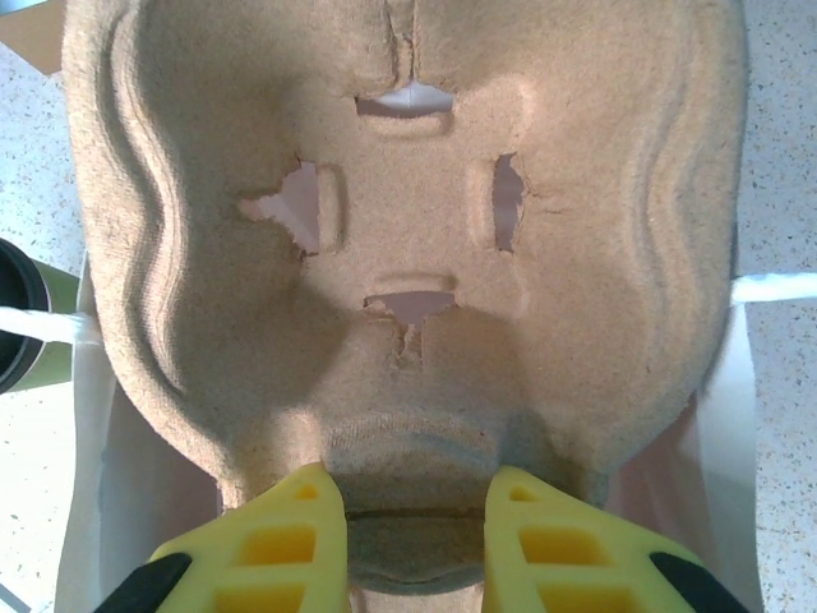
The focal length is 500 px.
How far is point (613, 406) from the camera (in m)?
0.09
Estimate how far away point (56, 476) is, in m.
0.34
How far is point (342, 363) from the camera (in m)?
0.10
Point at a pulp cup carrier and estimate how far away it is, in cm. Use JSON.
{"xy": [409, 256], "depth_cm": 11.9}
